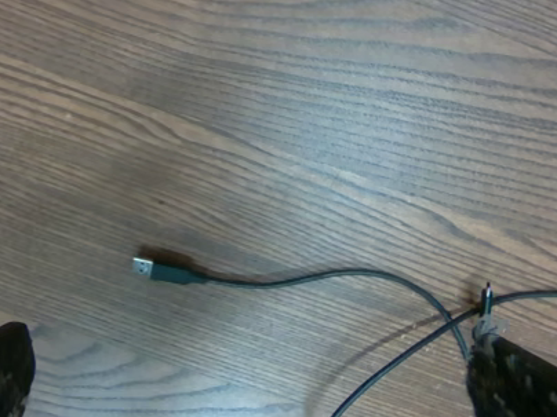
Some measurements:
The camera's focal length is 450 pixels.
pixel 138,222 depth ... 29.4 centimeters
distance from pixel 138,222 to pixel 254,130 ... 9.8 centimeters
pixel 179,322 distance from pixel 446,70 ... 24.6 centimeters
